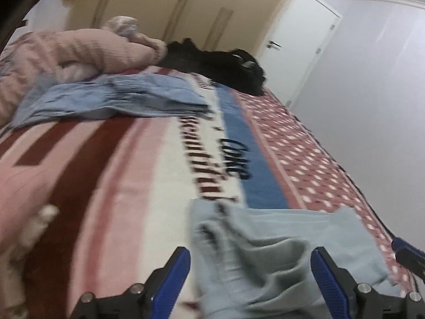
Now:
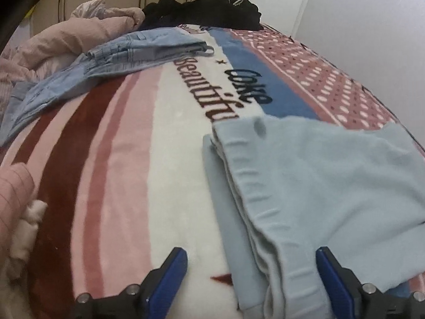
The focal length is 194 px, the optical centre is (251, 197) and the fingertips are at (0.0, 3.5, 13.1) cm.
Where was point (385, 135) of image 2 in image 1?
[339, 217]
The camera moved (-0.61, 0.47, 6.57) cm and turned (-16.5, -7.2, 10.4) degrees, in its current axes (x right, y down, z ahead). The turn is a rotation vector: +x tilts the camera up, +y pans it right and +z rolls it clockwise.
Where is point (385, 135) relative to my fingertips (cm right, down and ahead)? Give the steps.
Same point in image 1: (339, 217)
Lens distortion: too large to triangulate
Estimated depth ≈ 21.8 cm
Right of the camera ≈ 19.2 cm
Down from the camera ≈ -8.9 cm
Offset = (right, down, depth) - fingertips = (19.2, -8.9, 21.8) - (0.0, 3.5, 13.1) = (19.2, -12.4, 8.7) cm
Between the fingers? no
